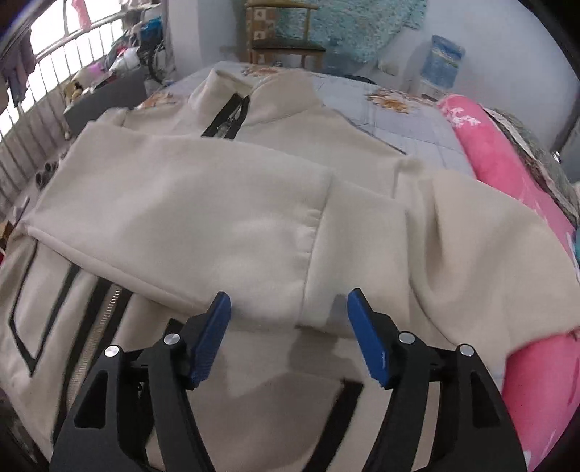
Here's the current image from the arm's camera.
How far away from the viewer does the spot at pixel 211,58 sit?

It's about 1162 millimetres away.

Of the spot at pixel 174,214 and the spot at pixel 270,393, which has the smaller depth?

The spot at pixel 270,393 is closest.

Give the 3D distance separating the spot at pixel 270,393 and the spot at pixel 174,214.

I get 135 millimetres.

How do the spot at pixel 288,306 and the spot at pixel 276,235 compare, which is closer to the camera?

The spot at pixel 288,306, by the look of it.

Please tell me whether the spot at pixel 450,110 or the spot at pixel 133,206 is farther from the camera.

I'd go with the spot at pixel 450,110.

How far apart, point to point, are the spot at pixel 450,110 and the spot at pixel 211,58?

Straight line: 1600 millimetres.

